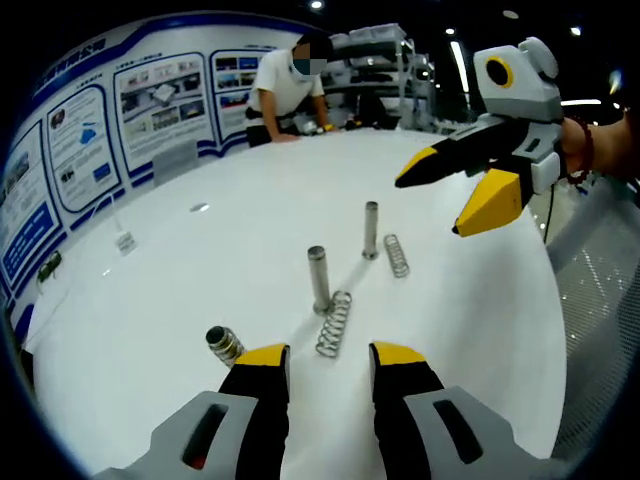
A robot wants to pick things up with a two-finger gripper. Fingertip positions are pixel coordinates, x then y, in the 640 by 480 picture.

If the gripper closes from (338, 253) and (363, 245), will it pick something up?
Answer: No

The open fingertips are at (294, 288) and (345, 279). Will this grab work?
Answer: Yes

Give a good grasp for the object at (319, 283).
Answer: [[304, 289], [335, 279]]

